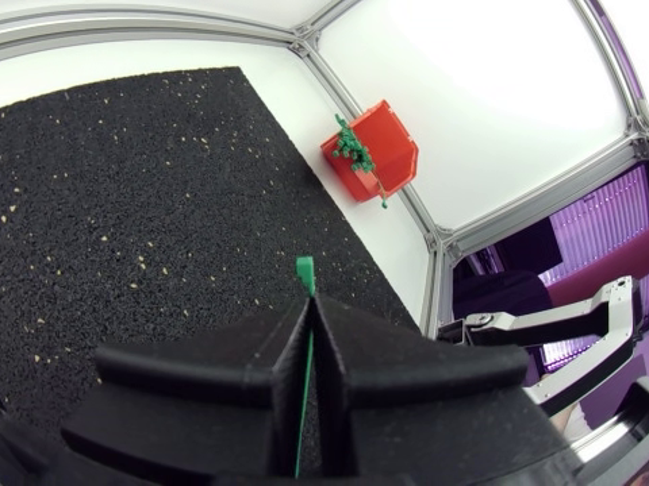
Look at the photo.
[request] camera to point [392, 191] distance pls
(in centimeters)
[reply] 53 cm
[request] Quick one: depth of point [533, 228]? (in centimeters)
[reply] 165 cm
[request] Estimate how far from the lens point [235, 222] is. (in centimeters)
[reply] 31 cm
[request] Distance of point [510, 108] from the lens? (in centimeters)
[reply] 63 cm
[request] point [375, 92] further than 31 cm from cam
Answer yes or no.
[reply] yes
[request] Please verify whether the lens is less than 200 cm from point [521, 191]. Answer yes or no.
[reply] yes
